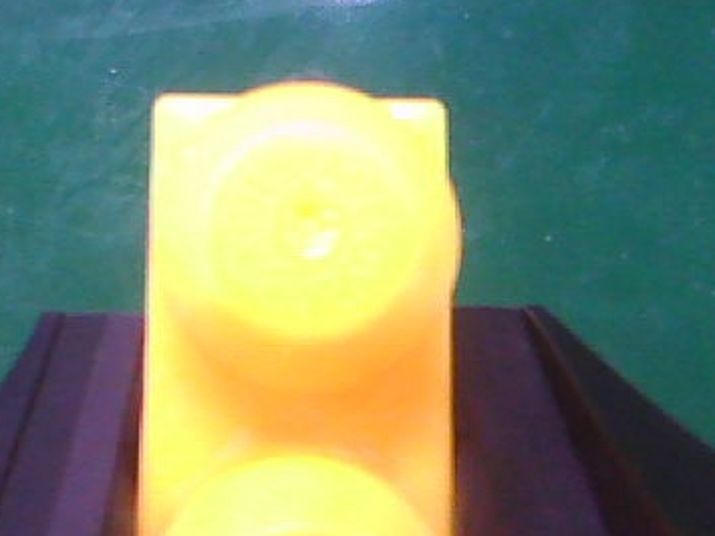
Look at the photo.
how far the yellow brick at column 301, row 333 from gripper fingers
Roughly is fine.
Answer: About 4 centimeters.
